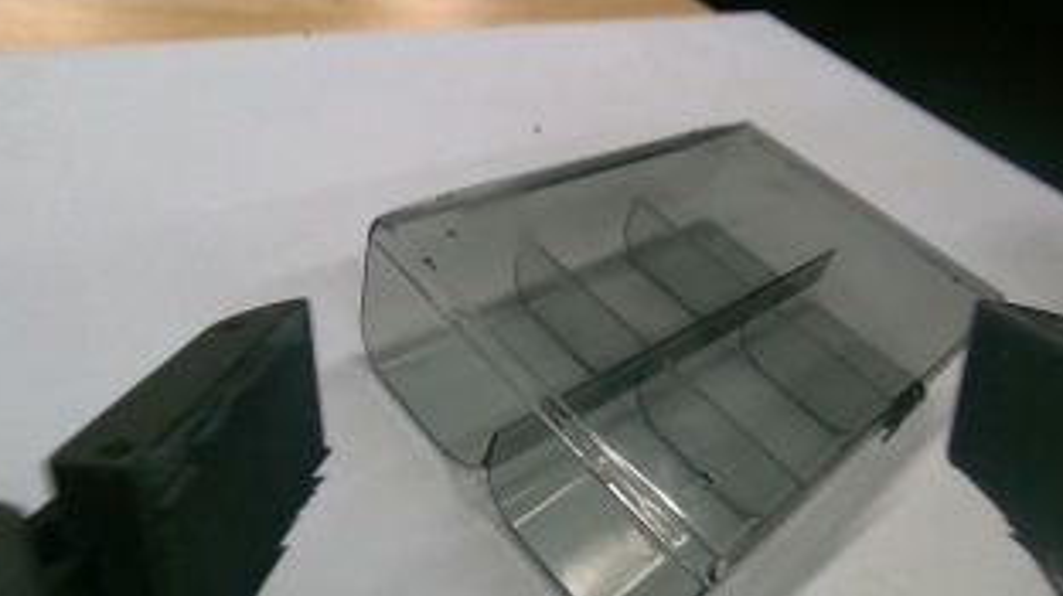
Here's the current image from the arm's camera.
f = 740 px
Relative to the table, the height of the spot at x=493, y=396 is 3.6 centimetres.
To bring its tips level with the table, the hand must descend 9.2 centimetres.
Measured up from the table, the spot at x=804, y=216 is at 3.0 centimetres.
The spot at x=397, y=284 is 3.9 centimetres above the table.
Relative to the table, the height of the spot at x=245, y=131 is 0.0 centimetres.
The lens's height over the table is 16.7 centimetres.
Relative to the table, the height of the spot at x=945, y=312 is 3.4 centimetres.
